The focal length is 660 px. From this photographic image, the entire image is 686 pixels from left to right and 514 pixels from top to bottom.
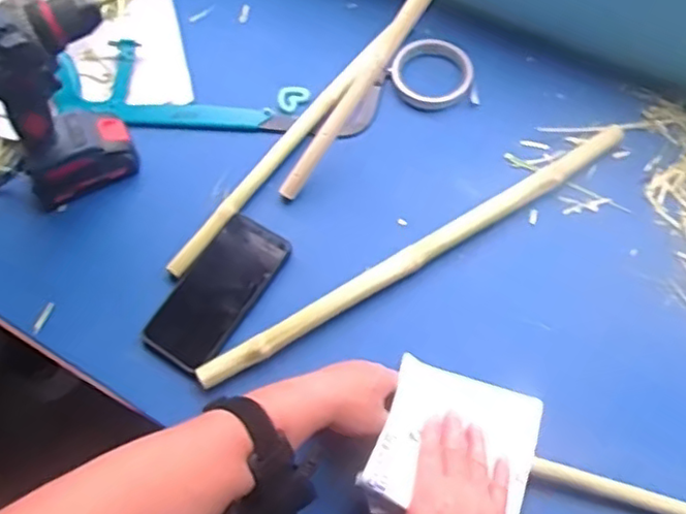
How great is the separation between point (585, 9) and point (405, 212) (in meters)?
0.34

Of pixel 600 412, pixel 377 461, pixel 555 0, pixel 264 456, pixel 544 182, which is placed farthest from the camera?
pixel 555 0

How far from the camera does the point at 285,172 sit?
0.74 metres

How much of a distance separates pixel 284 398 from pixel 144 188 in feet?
1.19

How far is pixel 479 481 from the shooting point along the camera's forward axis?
0.55 m

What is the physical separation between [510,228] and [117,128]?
44.2cm

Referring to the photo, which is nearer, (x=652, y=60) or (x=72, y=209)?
(x=72, y=209)

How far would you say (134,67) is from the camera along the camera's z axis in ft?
2.65

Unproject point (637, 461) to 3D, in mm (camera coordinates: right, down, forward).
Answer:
(268, 186, 602)

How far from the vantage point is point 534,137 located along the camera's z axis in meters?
0.74

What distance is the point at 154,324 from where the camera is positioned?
2.188ft

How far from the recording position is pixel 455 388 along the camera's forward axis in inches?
24.91

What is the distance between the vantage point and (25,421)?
1.49 m

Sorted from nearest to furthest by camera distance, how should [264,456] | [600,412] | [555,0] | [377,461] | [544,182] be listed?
[264,456] < [377,461] < [600,412] < [544,182] < [555,0]

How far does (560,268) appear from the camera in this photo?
67.8 cm

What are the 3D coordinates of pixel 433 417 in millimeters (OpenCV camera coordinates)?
(82, 145, 599)

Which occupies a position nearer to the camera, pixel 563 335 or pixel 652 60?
pixel 563 335

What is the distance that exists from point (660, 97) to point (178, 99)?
1.819 ft

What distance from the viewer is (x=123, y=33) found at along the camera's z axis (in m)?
0.84

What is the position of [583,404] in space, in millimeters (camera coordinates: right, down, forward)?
(227, 139, 626)

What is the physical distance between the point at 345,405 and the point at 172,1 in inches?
22.55

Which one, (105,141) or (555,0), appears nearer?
(105,141)

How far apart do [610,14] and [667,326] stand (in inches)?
15.37
